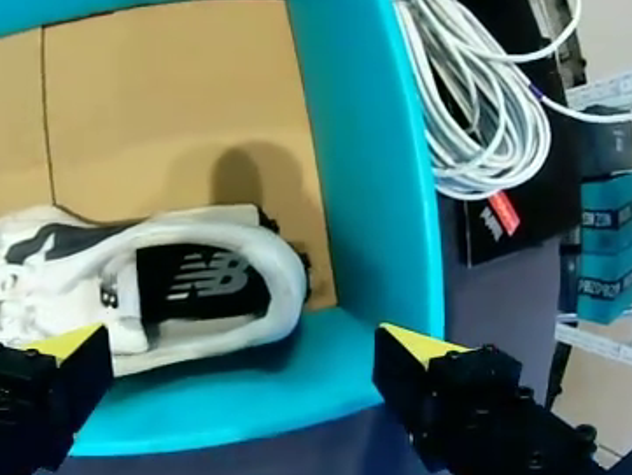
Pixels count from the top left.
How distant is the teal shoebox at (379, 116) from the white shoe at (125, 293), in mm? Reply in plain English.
The real-world distance between the white shoe at (125, 293) and the teal shoebox at (379, 116) is approximately 160 millimetres.
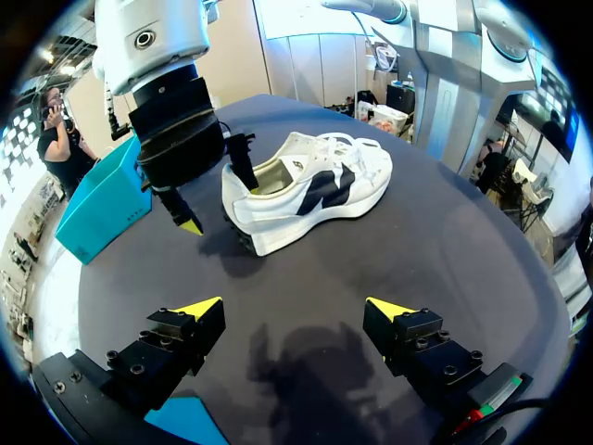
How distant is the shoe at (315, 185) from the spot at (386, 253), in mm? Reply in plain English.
The real-world distance between the spot at (386, 253) and the shoe at (315, 185) is approximately 135 millimetres.
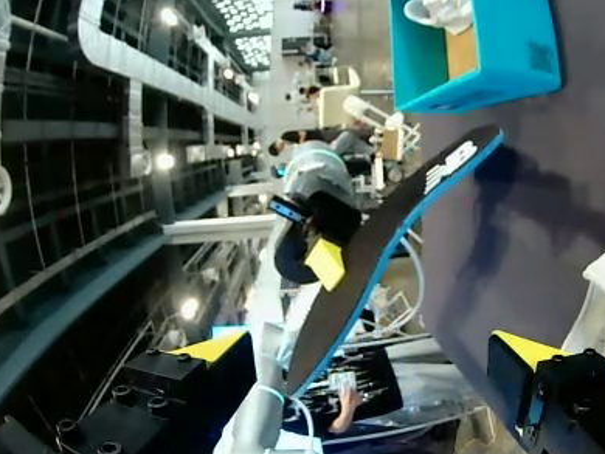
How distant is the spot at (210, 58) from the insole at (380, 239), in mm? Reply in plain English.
The real-world distance between the insole at (380, 239) and the spot at (210, 58) is approximately 8497 millimetres.
